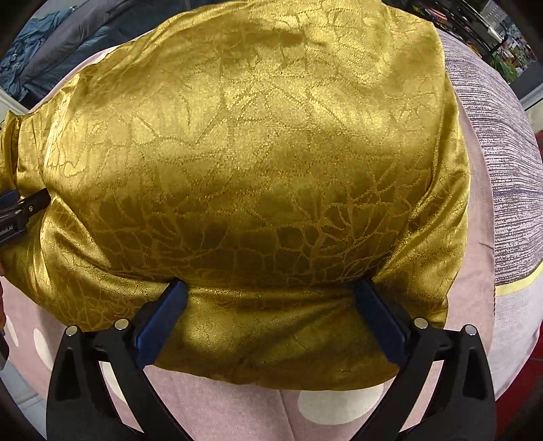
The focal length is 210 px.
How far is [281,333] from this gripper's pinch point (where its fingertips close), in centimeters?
3.6

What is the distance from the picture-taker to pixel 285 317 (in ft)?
0.354

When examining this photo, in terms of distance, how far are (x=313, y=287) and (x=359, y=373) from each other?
0.216 ft

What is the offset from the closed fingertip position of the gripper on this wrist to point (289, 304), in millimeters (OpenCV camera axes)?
(9, 9, -22)

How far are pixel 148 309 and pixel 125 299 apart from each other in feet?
0.139

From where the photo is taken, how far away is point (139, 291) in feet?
0.330

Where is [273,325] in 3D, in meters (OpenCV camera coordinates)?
(0.001, 0.059, 0.108)

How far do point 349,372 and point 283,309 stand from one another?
0.061 meters

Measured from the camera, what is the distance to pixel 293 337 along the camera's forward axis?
0.109 meters

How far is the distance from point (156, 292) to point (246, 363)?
6.8 centimetres

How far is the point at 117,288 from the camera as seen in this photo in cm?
9.8

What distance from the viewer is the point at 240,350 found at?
0.106m

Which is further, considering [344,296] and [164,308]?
[344,296]

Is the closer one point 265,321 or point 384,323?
point 384,323

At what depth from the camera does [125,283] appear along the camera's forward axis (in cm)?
10.0

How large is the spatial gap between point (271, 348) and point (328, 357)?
0.035m

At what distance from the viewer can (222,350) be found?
0.105 metres

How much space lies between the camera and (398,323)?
0.218 ft

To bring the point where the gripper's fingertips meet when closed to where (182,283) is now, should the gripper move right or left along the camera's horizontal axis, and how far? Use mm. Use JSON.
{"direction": "left", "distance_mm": 49}

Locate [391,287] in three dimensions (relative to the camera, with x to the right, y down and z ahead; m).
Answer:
(0.065, 0.036, 0.095)

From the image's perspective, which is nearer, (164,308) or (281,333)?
(164,308)

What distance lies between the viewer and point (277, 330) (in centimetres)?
10.7

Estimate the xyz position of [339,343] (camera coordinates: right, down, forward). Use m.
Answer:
(0.040, 0.072, 0.102)

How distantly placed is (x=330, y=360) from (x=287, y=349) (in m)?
0.027

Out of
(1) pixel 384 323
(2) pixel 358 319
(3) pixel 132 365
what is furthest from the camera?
(2) pixel 358 319

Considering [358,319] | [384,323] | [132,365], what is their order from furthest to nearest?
1. [358,319]
2. [384,323]
3. [132,365]
